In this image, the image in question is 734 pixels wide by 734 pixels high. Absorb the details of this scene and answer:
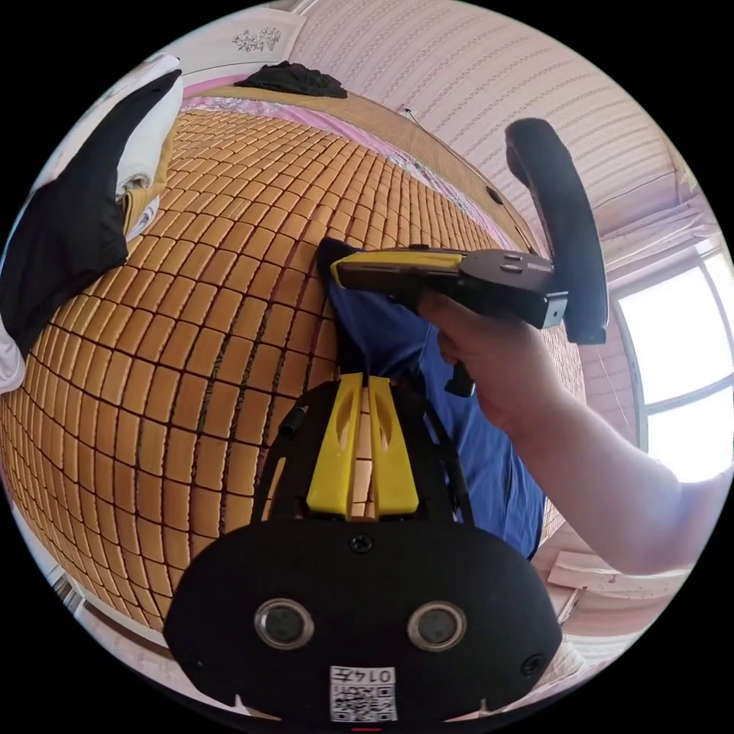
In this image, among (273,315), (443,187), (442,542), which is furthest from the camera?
(443,187)

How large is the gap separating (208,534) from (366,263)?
0.739ft

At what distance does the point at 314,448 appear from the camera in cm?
7.6

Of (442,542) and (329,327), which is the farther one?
(329,327)

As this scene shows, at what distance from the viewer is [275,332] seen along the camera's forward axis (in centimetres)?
16.0

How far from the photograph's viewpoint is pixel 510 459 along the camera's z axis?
28.4cm

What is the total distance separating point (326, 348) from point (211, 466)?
0.13 m

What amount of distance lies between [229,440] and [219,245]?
0.554 feet

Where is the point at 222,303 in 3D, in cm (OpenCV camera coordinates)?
(-11.7, -5.6, 14.2)

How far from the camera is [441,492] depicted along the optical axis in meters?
0.06

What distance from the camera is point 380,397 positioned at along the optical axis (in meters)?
0.10

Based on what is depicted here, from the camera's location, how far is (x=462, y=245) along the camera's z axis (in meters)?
0.36

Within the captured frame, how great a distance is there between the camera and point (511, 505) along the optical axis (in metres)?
0.27

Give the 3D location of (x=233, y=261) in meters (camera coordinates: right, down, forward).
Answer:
(-0.120, -0.099, 0.151)

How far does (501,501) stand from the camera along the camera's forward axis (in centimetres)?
25.6

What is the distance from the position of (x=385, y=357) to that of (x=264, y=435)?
124 mm

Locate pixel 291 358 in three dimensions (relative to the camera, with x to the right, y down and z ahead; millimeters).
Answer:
(-61, -12, 162)

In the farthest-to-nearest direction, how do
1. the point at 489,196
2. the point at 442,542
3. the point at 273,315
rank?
the point at 489,196 → the point at 273,315 → the point at 442,542

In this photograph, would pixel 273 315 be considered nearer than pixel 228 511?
No

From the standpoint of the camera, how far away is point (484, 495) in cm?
23.9

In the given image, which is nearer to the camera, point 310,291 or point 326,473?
point 326,473

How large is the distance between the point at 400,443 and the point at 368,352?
12.2 cm

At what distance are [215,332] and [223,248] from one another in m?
0.08
